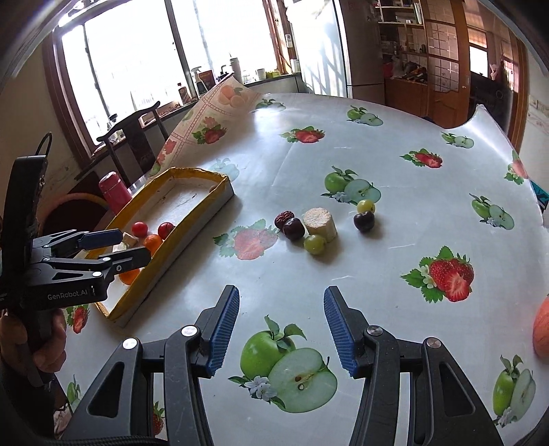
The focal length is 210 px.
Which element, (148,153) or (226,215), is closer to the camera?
(226,215)

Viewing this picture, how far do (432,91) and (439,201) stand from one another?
6.877 ft

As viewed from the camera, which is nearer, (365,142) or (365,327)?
(365,327)

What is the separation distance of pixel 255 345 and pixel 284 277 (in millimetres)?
83

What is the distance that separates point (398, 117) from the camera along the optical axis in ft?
1.37

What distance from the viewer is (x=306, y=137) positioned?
0.41 m

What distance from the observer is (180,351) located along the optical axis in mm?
62

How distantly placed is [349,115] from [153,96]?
1.42 m

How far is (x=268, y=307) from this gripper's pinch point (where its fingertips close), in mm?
89

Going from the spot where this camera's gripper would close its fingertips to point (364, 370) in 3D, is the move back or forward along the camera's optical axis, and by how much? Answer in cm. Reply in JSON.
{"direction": "back", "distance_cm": 6.7}

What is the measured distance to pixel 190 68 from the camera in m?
1.06

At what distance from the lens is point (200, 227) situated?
30.8 cm

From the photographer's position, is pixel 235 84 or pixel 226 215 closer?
pixel 226 215

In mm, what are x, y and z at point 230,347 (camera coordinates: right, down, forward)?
(-49, 108, 181)

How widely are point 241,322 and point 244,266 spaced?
75 mm

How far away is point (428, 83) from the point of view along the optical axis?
1.19 meters

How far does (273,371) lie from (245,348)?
36 mm

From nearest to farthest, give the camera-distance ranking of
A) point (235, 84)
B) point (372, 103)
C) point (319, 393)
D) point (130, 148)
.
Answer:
point (319, 393) < point (372, 103) < point (235, 84) < point (130, 148)

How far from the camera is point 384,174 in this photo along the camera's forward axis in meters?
0.32

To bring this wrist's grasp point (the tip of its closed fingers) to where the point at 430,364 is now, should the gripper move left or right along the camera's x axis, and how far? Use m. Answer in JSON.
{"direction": "right", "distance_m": 0.053}

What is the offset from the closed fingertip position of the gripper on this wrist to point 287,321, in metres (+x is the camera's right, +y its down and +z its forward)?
(0.006, 0.046, 0.063)

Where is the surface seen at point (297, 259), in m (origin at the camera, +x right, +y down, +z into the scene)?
(0.020, 0.027, 0.247)

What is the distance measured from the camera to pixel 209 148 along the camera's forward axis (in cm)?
47.1

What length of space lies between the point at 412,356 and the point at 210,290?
0.732 feet

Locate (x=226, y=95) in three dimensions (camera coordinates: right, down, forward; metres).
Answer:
(-0.156, -0.404, 0.498)

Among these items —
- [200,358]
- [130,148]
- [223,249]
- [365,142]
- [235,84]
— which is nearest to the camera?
[200,358]

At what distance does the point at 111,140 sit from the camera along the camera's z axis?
0.90 m
